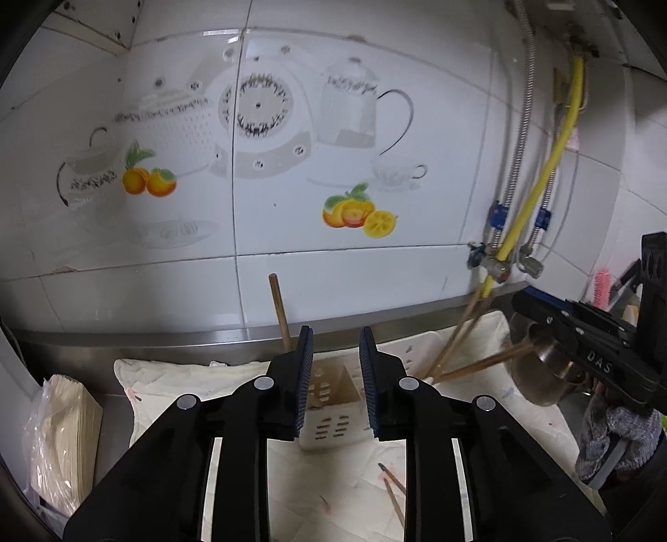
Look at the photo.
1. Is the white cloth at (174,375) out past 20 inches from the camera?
No
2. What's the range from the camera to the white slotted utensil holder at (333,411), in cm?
21.9 centimeters
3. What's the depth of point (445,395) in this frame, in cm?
37.6 centimeters
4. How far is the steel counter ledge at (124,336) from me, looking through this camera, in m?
0.263 meters
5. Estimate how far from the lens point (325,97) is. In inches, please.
8.5 inches
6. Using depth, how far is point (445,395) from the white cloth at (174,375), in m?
0.422 meters
